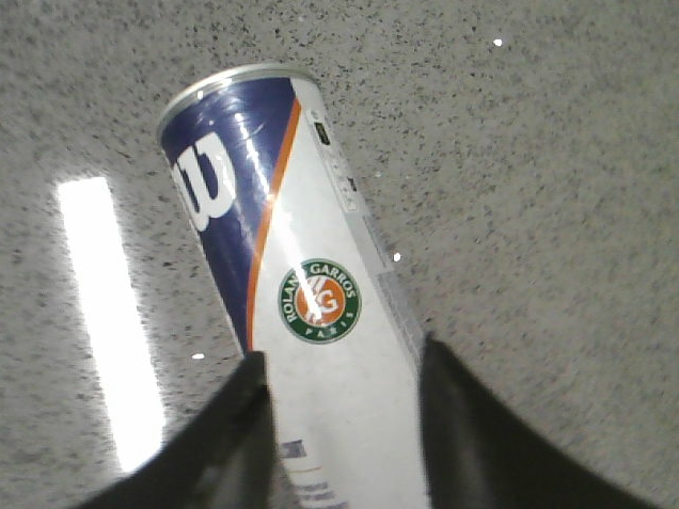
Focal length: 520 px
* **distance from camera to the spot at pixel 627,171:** 31.3 cm
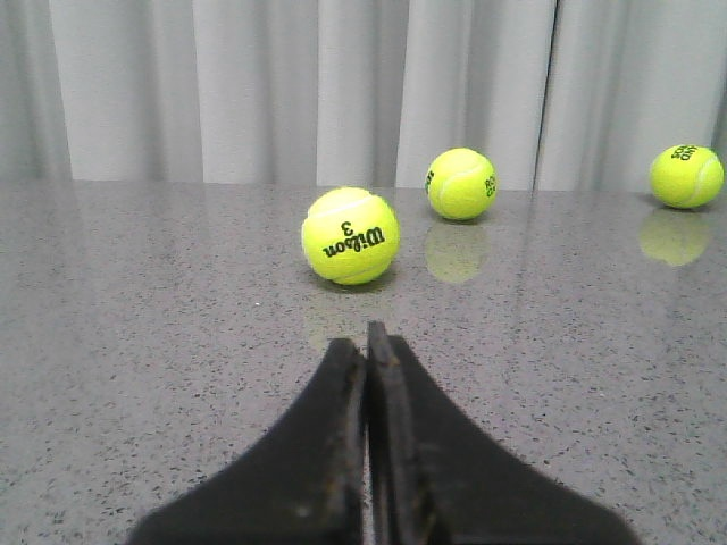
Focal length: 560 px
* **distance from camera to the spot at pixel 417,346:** 31.7 cm
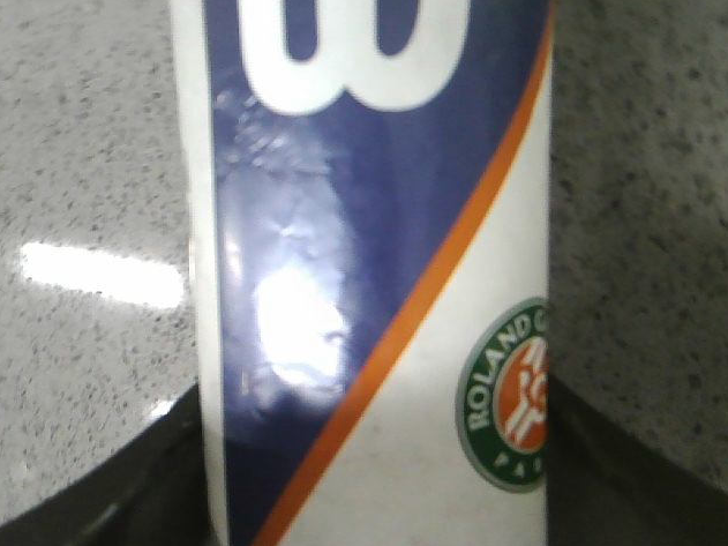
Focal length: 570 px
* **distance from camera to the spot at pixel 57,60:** 22.8 cm
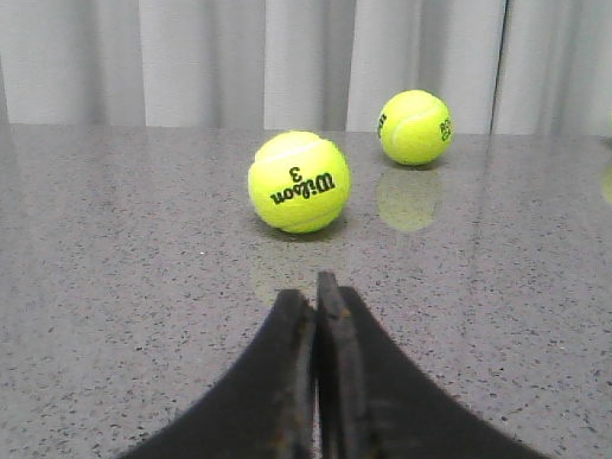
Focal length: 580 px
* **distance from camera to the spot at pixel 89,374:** 26.2 cm
